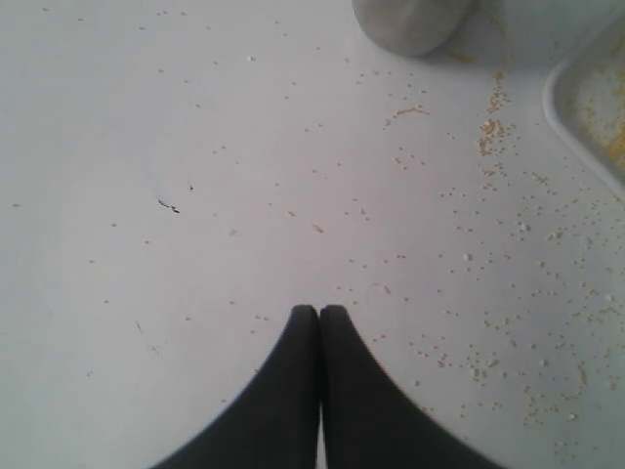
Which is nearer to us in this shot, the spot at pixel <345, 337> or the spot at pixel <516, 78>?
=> spot at pixel <345, 337>
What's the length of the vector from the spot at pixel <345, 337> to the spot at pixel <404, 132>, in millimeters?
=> 226
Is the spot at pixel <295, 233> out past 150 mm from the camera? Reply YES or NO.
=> YES
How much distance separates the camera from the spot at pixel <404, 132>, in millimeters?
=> 304
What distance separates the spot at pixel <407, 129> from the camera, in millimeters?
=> 304
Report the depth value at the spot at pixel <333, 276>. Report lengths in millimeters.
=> 285
